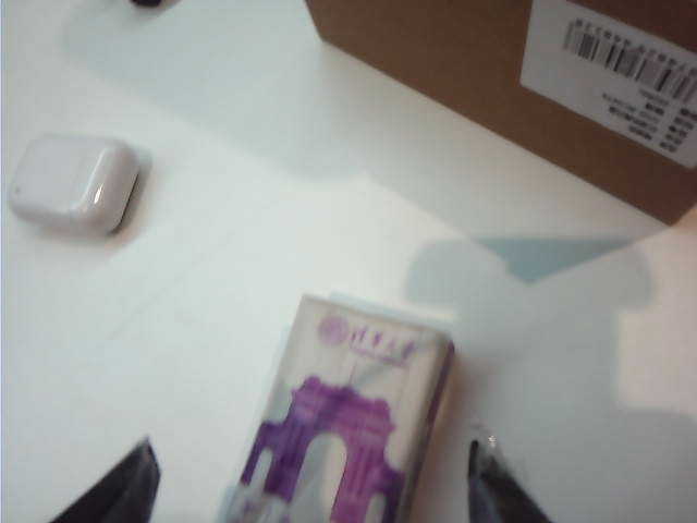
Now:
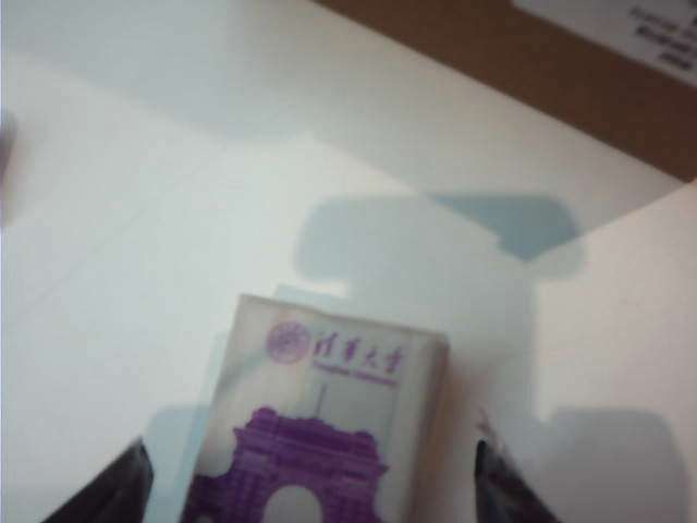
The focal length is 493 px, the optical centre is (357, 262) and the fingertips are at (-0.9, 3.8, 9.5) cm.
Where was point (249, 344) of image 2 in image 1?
[306, 331]
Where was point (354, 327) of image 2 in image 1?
[380, 323]
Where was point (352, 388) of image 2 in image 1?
[375, 367]
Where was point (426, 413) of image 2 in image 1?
[428, 390]
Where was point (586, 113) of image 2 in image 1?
[586, 167]
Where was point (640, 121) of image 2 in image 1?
[626, 175]
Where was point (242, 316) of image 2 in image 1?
[302, 310]
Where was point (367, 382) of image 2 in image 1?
[386, 364]
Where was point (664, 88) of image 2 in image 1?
[637, 151]
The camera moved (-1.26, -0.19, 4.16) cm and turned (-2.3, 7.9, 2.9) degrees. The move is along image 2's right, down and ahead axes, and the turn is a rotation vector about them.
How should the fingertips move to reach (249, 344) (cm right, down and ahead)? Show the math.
Match in image 1: (306, 331)
Lens distortion: small
Without the rotation = (306, 331) rotated by (2.3, -7.9, -2.9) degrees = (239, 317)
Shift in y = 317 - 344 = -27 px
Pixels from centre = 317 - 262 = 55 px
Depth = (focal length × move down - pixels from centre × move ahead) / shift = (493 × (-0.19) - 55 × 4.16) / (-27) = (-93.67 - 228.8) / (-27) = -322.47 / (-27) = 11.9 cm
Right of the camera = (x - centre x) × depth / focal length = (249 - 357) × 11.9 / 493 = -2.6 cm
Down from the camera = (y - centre y) × depth / focal length = (344 - 262) × 11.9 / 493 = 2.0 cm
Offset = (right, down, depth) - fingertips = (-2.6, 2.0, 11.9) - (-0.9, 3.8, 9.5) = (-1.7, -1.8, 2.4) cm
Between the fingers? no
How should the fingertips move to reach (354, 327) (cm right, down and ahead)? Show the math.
Match in image 1: (380, 323)
Lens distortion: small
Without the rotation = (380, 323) rotated by (2.3, -7.9, -2.9) degrees = (315, 304)
Shift in x = 315 - 354 = -39 px
Pixels from centre = 315 - 357 = -42 px
Depth = (focal length × move right - pixels from centre × move ahead) / shift = (493 × (-1.26) - (-42) × 4.16) / (-39) = (-621.18 - (-174.72)) / (-39) = -446.46 / (-39) = 11.4 cm
Right of the camera = (x - centre x) × depth / focal length = (354 - 357) × 11.4 / 493 = -0.1 cm
Down from the camera = (y - centre y) × depth / focal length = (327 - 262) × 11.4 / 493 = 1.5 cm
Offset = (right, down, depth) - fingertips = (-0.1, 1.5, 11.4) - (-0.9, 3.8, 9.5) = (0.8, -2.3, 1.9) cm
Between the fingers? no
